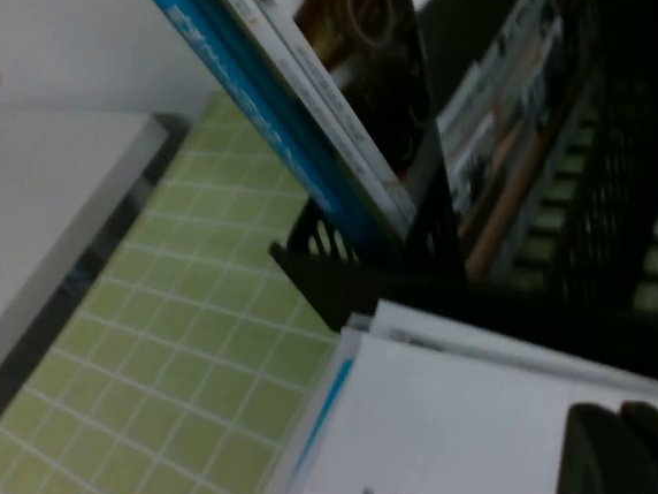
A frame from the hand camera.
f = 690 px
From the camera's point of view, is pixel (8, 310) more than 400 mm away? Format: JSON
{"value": true}
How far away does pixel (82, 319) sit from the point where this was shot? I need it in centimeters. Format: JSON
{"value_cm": 64.1}
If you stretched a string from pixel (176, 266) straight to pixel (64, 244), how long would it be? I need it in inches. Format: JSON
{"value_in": 6.2}
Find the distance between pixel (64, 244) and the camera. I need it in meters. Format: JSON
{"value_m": 0.707}
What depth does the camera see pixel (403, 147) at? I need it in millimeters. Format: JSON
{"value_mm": 412}
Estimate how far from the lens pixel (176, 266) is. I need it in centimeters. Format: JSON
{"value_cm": 62.2}
